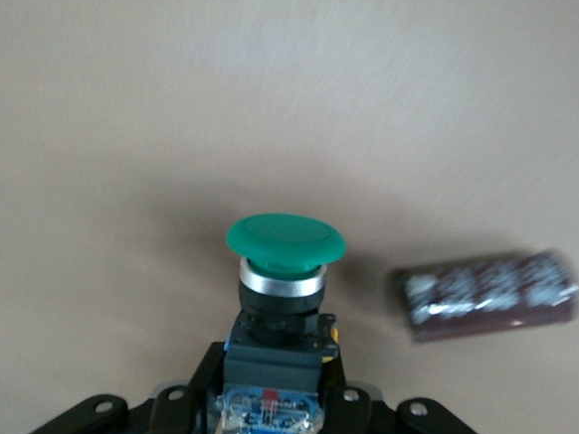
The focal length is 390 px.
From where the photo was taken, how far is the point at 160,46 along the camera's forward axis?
0.158 m

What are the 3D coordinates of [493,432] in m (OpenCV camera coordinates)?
(0.097, 0.103, 0.176)

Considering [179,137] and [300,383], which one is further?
[179,137]

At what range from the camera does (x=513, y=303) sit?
0.137 meters

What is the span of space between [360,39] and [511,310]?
0.117 meters

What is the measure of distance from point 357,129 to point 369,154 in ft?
0.037

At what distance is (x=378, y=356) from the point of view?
174 millimetres

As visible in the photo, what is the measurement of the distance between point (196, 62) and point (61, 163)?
0.075m

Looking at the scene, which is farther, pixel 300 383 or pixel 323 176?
pixel 323 176

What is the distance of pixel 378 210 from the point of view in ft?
0.530

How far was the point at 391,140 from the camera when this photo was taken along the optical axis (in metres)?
0.156

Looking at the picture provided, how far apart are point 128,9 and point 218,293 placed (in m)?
0.124

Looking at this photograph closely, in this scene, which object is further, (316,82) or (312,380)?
(316,82)

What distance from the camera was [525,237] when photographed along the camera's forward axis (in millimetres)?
158

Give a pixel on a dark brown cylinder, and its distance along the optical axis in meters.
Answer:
[488,293], 0.138 meters

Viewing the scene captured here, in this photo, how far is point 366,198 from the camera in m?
0.161

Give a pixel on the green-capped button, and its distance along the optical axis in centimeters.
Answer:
(285, 238), 12.3 centimeters

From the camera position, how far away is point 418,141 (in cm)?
15.5

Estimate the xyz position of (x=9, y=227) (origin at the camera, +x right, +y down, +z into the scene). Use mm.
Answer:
(-129, 5, 180)
